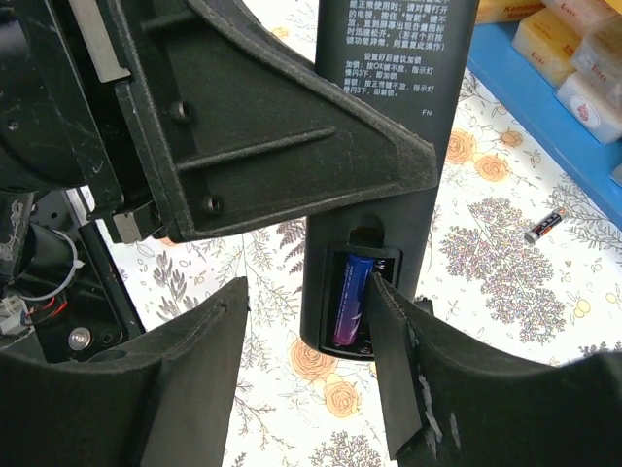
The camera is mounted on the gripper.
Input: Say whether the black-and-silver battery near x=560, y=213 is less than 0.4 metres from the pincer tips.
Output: yes
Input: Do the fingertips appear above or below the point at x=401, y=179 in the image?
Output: below
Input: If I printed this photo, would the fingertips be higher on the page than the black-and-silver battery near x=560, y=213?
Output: no
